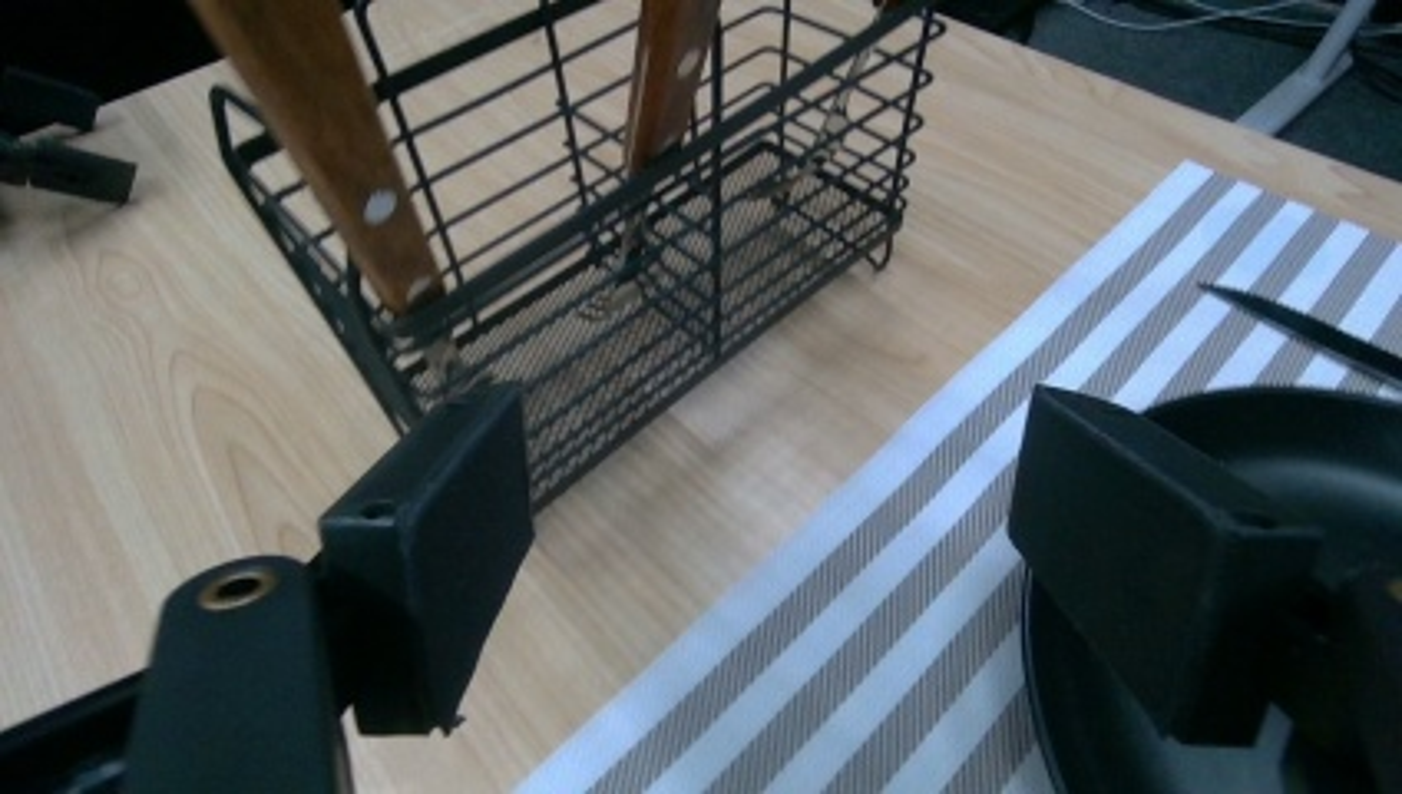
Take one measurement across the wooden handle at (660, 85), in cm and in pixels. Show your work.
Real size ≈ 1.4 cm
Endpoints: (631, 82), (697, 90)
Size in the image = sqrt((697 - 631)^2 + (90 - 82)^2) = 66 px
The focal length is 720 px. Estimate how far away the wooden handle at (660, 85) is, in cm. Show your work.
Distance from the camera = focal length * real size / size in the image = 720 * 1.4 / 66 = 15.3 cm
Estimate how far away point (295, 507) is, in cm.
26.3
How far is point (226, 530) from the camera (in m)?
0.259
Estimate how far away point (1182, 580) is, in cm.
7.0
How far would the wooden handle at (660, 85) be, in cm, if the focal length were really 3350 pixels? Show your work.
Distance from the camera = focal length * real size / size in the image = 3350 * 1.4 / 66 = 71.1 cm
